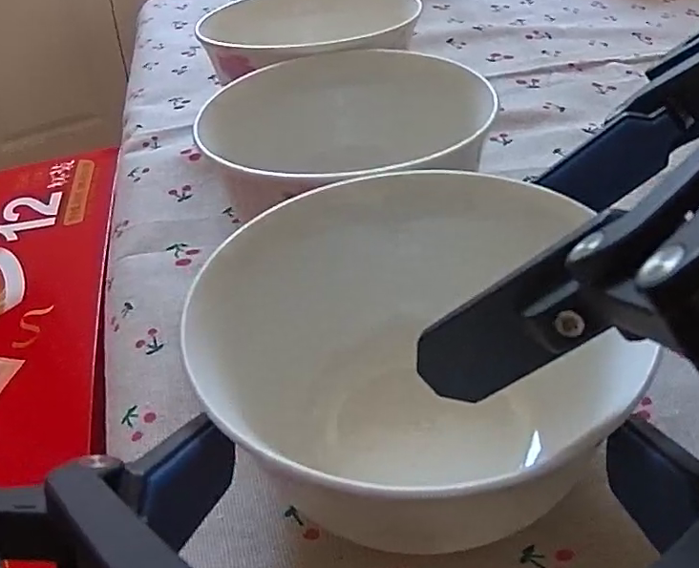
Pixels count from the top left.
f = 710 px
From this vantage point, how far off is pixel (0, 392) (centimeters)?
about 26.1 centimeters

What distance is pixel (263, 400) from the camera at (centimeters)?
about 16.8 centimeters

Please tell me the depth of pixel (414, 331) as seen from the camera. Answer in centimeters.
about 19.7 centimeters

